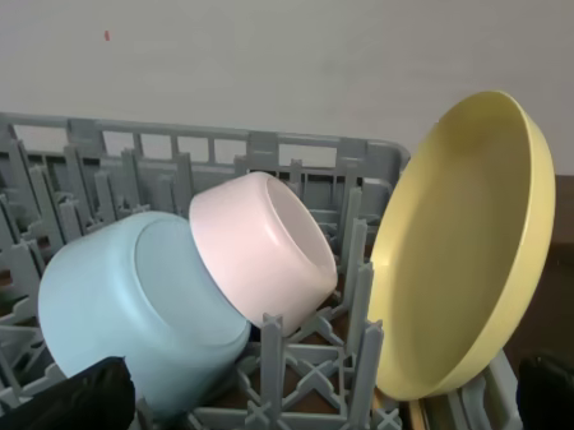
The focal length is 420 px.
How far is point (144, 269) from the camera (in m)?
0.20
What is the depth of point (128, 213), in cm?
44.1
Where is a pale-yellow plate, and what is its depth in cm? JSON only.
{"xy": [464, 231], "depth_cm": 26.3}
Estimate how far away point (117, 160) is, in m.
0.45
